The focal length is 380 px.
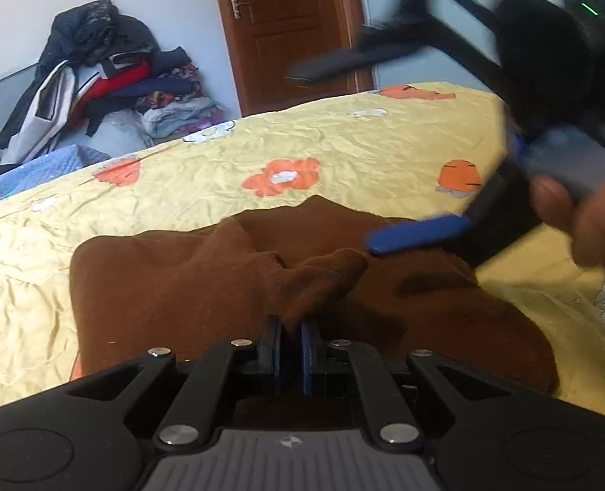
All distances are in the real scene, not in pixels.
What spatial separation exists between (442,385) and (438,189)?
0.304 metres

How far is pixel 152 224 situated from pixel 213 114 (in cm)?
193.8

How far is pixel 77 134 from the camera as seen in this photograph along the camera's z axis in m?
1.642

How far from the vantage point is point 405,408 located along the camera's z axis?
6.9 centimetres

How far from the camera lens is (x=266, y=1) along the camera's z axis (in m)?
2.129

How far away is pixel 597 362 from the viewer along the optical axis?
0.158 meters

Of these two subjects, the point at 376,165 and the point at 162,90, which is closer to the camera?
the point at 376,165

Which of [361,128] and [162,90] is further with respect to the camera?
[162,90]

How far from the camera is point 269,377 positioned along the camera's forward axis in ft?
0.313

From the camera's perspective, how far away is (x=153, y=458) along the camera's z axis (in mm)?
53

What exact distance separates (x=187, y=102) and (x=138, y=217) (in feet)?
5.733

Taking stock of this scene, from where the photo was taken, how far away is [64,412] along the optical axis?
58 millimetres

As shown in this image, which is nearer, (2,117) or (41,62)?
(41,62)

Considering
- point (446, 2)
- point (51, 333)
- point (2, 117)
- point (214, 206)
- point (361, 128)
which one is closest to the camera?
point (51, 333)

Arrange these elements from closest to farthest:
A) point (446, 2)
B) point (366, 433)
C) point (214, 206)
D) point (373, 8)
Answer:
point (366, 433)
point (214, 206)
point (446, 2)
point (373, 8)

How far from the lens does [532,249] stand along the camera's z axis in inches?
9.87

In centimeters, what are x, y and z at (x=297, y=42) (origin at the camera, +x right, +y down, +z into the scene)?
(-2.6, -140.8, 234.2)

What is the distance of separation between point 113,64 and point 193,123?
0.599 meters

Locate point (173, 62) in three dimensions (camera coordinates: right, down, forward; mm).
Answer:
(-746, -1064, 1912)

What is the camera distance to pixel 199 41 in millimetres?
2109

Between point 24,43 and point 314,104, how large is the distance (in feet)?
7.370

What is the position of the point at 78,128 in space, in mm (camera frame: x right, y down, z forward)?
(-1170, -610, 1639)

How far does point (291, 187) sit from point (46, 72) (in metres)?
1.929
